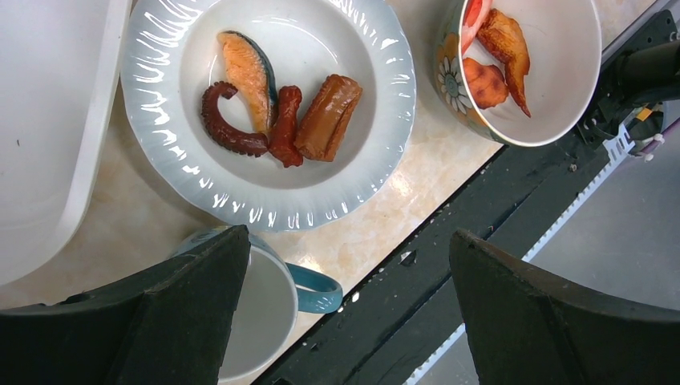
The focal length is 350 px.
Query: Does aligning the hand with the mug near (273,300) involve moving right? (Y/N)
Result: N
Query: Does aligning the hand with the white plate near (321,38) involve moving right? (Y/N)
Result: N
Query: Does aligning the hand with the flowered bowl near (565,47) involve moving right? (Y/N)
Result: Y
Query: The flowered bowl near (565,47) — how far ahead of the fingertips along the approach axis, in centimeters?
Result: 22.8 cm
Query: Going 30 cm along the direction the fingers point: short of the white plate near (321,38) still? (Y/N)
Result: N
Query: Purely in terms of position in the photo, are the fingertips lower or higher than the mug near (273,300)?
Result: higher
